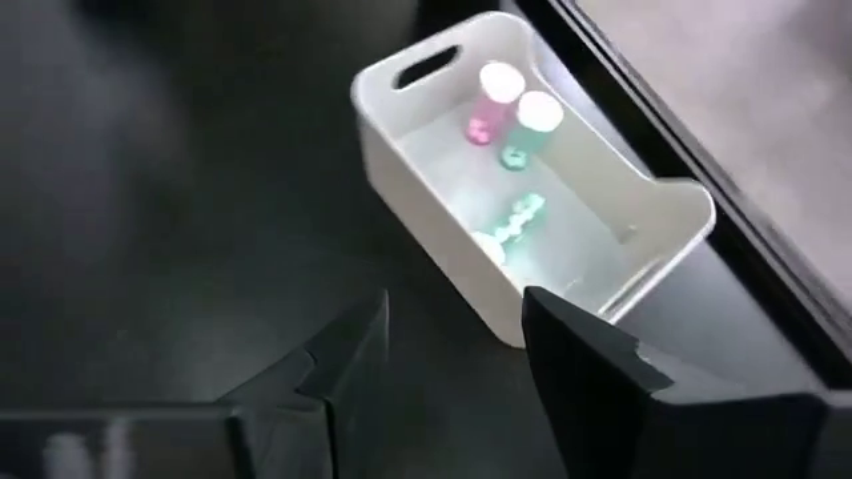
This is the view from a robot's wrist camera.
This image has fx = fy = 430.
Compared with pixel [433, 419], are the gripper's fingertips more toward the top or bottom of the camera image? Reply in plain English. The gripper's fingertips are closer to the top edge than pixel [433, 419].
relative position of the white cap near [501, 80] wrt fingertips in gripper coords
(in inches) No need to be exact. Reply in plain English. Move 2 in to the right, 2 in up and 8 in forward.
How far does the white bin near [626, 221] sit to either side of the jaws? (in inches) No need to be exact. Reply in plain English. Roughly 5 in to the right for the white bin near [626, 221].
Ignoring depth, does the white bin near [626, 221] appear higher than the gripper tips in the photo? Yes.
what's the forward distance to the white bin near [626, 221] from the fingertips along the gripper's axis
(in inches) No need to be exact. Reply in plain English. 8 in forward.
